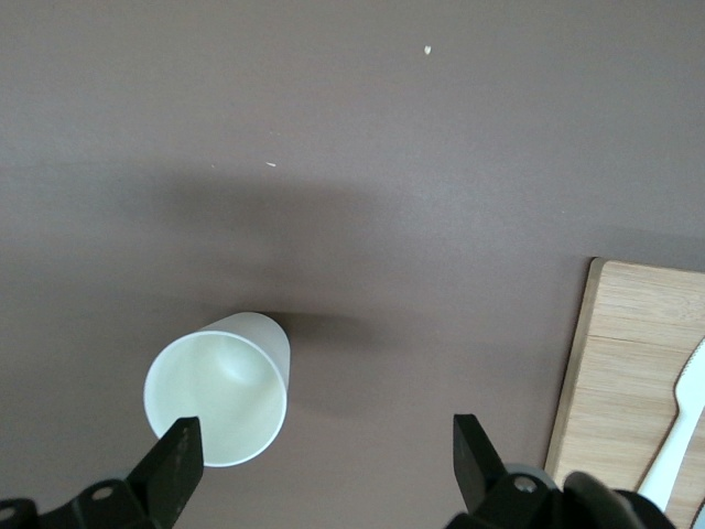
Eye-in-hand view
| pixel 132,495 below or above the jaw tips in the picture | below |
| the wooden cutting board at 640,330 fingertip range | 23.6 centimetres |
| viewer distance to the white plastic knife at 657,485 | 29.7 centimetres |
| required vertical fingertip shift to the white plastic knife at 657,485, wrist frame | down by 10.9 centimetres |
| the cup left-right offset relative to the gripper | left by 8.1 centimetres |
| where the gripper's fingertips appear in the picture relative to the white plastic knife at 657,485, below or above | above |
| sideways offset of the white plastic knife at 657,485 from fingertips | right by 22.4 centimetres |
